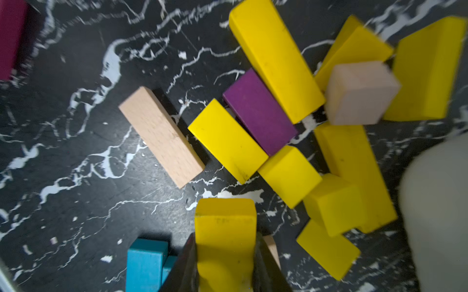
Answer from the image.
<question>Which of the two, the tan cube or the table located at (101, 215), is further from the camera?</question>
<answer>The table</answer>
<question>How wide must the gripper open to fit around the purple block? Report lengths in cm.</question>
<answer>Roughly 2.9cm</answer>
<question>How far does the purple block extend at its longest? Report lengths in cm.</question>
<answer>Roughly 5.8cm</answer>
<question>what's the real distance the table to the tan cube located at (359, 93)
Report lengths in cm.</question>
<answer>Roughly 21.4cm</answer>
